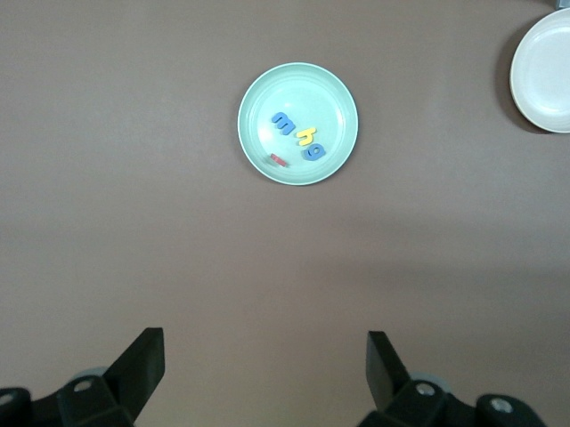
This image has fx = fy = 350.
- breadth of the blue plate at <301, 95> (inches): 7.8
